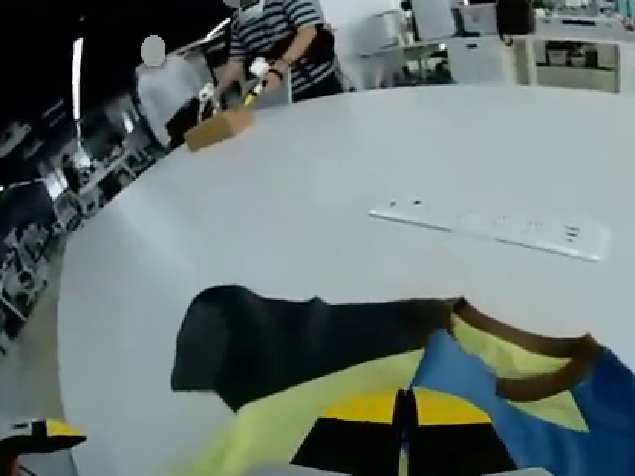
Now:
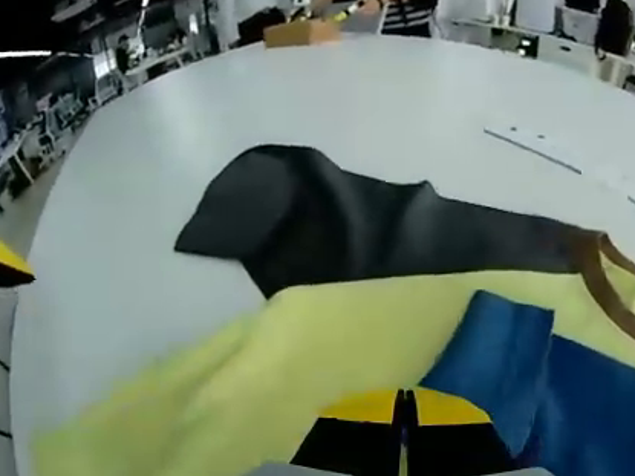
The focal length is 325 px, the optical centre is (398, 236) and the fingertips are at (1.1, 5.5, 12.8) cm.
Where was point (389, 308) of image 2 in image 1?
[309, 405]
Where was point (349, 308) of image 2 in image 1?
[284, 411]
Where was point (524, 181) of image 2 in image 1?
[400, 259]
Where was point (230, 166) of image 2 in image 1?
[188, 314]
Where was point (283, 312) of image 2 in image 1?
[246, 422]
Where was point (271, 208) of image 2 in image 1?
[221, 345]
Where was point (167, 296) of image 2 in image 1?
[177, 423]
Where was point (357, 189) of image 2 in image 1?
[273, 314]
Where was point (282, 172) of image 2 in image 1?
[221, 313]
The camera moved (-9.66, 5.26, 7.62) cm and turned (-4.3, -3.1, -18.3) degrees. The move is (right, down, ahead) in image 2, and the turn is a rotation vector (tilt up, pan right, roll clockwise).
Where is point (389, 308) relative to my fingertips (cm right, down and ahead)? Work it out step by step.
Match in image 1: (309, 405)
Lens distortion: too large to triangulate
Estimated depth ≈ 16.7 cm
Right of the camera = (x − centre x) × depth / focal length = (389 − 398) × 16.7 / 325 = -0.5 cm
Down from the camera = (y − centre y) × depth / focal length = (308 − 236) × 16.7 / 325 = 3.7 cm
From the fingertips = (right, down, depth) − fingertips = (-0.5, 3.7, 16.7) − (1.1, 5.5, 12.8) = (-1.6, -1.8, 3.9) cm
Between the fingers? no
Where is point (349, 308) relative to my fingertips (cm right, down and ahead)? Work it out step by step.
Match in image 1: (284, 411)
Lens distortion: too large to triangulate
Estimated depth ≈ 16.7 cm
Right of the camera = (x − centre x) × depth / focal length = (349 − 398) × 16.7 / 325 = -2.5 cm
Down from the camera = (y − centre y) × depth / focal length = (308 − 236) × 16.7 / 325 = 3.7 cm
From the fingertips = (right, down, depth) − fingertips = (-2.5, 3.7, 16.7) − (1.1, 5.5, 12.8) = (-3.6, -1.8, 3.9) cm
Between the fingers? no
